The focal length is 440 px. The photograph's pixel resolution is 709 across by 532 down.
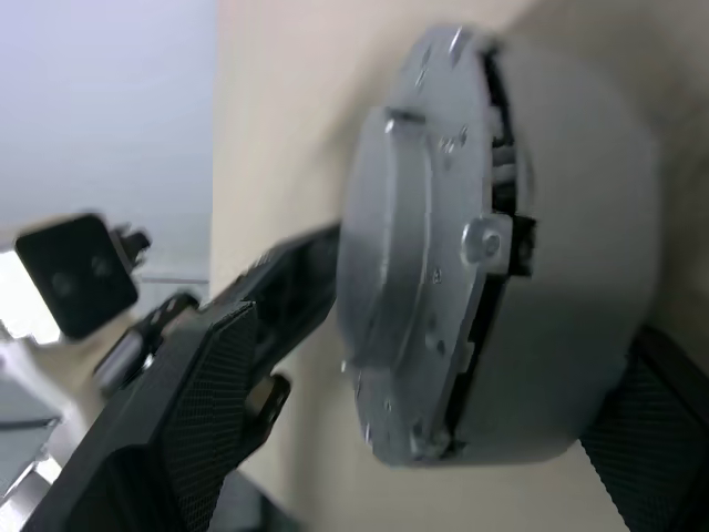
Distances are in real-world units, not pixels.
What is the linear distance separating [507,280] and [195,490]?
0.187 feet

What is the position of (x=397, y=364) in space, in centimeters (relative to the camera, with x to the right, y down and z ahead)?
(1.0, 2.0, 8.8)

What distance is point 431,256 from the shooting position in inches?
3.01

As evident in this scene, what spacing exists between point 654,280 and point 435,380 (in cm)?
3.8

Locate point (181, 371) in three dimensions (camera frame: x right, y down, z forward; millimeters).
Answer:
(-25, 16, 65)

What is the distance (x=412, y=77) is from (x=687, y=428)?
78 millimetres

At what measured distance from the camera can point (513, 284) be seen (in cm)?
6.5

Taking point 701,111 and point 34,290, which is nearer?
point 701,111

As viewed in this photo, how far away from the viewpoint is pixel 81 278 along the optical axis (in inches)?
6.07

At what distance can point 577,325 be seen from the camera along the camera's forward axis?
2.69 inches

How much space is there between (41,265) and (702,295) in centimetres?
17.9

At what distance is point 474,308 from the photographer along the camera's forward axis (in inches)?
2.58

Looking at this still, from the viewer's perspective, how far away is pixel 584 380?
7.3cm

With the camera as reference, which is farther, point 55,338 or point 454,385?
point 55,338

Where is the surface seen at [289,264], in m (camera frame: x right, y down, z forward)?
(-0.017, 0.000, 0.128)

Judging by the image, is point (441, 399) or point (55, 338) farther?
point (55, 338)

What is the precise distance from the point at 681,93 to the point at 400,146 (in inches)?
2.21

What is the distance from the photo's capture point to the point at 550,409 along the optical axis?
0.075 m

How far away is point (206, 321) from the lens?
0.259 feet

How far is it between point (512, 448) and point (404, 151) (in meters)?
0.057

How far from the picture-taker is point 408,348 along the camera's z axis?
8.4cm
